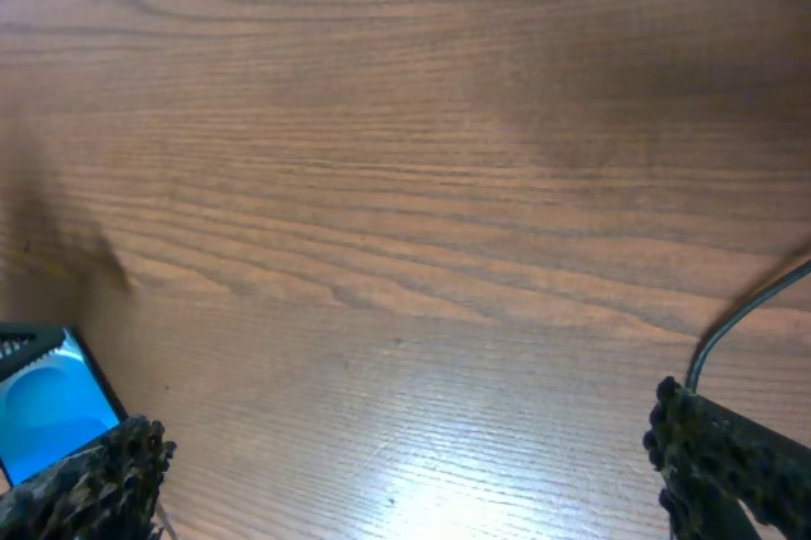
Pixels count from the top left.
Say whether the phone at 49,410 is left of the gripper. yep
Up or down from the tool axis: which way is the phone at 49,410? down
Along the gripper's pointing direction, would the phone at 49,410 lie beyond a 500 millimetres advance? nope
